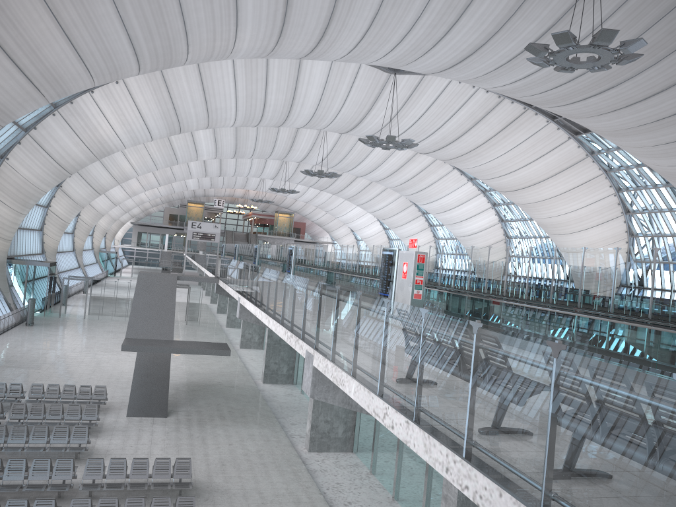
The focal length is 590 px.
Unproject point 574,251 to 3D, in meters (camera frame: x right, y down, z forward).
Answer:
(5.21, -0.05, 12.93)

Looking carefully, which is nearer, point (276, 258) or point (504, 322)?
point (504, 322)

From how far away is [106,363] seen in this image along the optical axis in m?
29.9

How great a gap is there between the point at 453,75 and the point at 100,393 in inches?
940

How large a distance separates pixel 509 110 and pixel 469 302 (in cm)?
3205

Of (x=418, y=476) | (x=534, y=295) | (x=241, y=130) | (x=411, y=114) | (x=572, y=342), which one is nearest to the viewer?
(x=572, y=342)

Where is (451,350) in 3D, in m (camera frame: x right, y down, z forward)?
(0.94, 0.80, 4.85)

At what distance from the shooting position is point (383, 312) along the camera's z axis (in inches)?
253

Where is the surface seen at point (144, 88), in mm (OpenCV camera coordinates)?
(-12237, -10403, 36974)

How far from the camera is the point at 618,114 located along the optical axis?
32166mm

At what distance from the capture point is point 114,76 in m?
25.8

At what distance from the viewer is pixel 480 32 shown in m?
26.5

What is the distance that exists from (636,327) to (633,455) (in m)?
6.91

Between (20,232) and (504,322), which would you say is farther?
(20,232)

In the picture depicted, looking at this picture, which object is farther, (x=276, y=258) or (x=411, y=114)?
(x=276, y=258)

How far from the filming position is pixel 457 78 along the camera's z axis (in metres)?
33.0

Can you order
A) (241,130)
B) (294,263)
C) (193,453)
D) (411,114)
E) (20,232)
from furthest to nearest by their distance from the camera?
1. (241,130)
2. (20,232)
3. (411,114)
4. (294,263)
5. (193,453)

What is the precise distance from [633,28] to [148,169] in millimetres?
47050

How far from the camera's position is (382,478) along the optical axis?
17329mm

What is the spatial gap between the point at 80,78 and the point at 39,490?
55.8 feet

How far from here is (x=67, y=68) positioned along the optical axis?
23.0 metres

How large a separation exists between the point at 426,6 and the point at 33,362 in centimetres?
2465

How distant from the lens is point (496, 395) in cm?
414
